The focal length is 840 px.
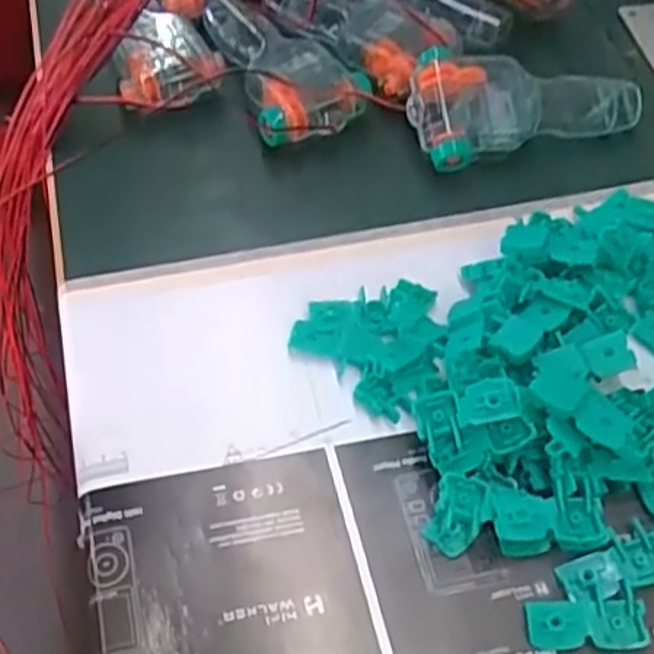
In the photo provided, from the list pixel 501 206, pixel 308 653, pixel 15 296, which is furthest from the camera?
pixel 15 296

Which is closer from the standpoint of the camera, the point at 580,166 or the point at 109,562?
the point at 109,562

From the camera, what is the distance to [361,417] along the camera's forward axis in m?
0.39

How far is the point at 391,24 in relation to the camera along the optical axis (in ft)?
1.71

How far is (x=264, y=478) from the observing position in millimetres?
364

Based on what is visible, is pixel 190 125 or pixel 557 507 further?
pixel 190 125

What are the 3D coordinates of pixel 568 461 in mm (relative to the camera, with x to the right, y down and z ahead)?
(98, 55, 353)

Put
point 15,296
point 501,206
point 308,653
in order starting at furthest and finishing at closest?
point 15,296 → point 501,206 → point 308,653

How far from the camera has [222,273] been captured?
435 millimetres

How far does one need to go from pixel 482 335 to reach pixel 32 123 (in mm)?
300

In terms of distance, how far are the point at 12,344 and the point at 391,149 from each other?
322 millimetres

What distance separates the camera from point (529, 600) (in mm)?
340

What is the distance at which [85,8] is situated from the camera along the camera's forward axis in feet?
1.55

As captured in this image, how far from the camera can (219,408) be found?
1.599 feet

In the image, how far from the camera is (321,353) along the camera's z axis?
1.331ft

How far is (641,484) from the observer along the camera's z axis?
1.190 ft

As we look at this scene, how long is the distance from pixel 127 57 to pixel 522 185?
0.761 feet

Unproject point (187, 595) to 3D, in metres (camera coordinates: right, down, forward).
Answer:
(-0.057, 0.109, 0.331)

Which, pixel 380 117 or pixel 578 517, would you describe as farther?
pixel 380 117

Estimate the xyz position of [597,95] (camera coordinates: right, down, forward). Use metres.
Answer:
(0.148, -0.126, 0.500)

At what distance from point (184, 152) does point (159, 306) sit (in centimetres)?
10.5

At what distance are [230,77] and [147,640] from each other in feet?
1.00

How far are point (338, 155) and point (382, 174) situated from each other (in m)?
0.03
